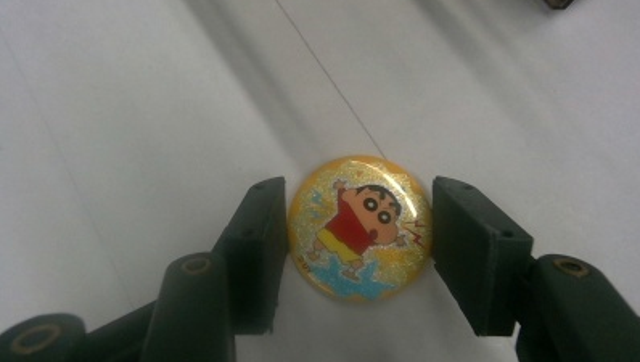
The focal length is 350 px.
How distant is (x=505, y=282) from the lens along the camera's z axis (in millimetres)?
67

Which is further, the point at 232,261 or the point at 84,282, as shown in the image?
the point at 84,282

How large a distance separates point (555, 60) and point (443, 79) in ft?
0.129

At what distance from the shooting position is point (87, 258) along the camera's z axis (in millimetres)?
113

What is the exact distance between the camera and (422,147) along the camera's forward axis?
11.4 centimetres

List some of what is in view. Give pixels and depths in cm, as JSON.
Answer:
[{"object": "round yellow cartoon badge", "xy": [357, 227], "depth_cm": 10.3}]

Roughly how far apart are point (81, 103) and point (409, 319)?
13.1 cm

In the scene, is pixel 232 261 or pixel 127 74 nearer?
pixel 232 261

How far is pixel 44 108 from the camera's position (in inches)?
4.85

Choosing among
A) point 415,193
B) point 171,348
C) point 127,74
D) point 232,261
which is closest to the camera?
point 171,348

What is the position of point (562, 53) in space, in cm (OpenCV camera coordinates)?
(8.3, -4.4, 11.8)

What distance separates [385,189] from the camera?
4.09 inches

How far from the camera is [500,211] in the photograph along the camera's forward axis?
7.4cm

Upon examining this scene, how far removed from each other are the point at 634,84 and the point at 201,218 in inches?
5.92

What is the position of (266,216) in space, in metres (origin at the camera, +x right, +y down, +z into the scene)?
(-0.012, 0.008, 0.075)

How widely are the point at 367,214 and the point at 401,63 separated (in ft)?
0.180

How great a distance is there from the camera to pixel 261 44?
12.4 cm

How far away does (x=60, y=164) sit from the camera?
0.119 meters
